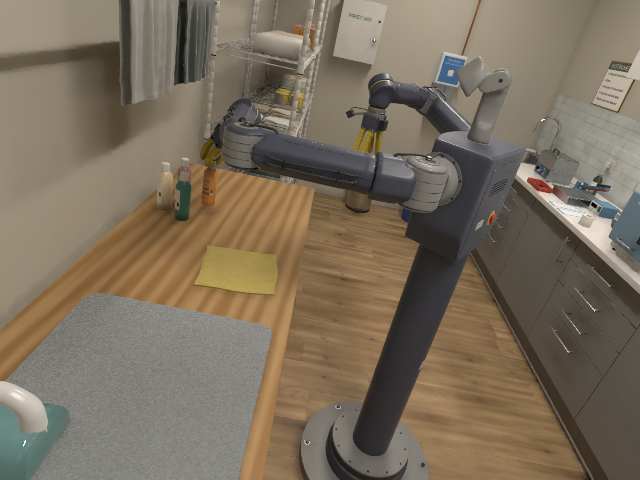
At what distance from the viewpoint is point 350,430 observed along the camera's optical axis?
1.75m

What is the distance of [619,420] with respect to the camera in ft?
5.83

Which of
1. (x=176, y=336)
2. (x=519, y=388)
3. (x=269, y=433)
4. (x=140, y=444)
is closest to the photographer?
(x=140, y=444)

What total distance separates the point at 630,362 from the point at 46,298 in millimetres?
2120

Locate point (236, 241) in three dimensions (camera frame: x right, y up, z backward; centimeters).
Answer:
(-27.7, -0.5, -141.8)

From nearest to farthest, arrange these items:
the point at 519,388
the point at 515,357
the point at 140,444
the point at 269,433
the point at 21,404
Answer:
1. the point at 21,404
2. the point at 140,444
3. the point at 269,433
4. the point at 519,388
5. the point at 515,357

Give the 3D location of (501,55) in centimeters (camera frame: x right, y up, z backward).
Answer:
(157.9, 160.6, -372.2)

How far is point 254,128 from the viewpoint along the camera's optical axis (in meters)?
1.01

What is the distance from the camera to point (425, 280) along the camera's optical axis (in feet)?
4.27

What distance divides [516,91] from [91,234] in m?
3.79

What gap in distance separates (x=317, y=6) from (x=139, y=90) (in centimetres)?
310.2

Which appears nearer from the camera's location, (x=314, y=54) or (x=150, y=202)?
(x=150, y=202)

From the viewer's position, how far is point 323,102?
3980mm

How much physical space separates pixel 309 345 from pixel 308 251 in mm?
1042

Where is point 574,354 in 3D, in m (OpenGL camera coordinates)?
(1.266, -0.570, -2.127)

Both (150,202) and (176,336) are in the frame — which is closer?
(176,336)

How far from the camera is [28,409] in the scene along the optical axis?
622mm

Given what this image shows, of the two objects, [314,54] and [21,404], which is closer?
[21,404]

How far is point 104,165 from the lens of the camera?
4.155ft

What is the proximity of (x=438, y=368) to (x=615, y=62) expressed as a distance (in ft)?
8.49

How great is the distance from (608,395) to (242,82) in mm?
2757

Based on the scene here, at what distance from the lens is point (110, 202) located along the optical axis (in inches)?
53.27

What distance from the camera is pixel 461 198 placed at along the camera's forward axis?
42.85 inches
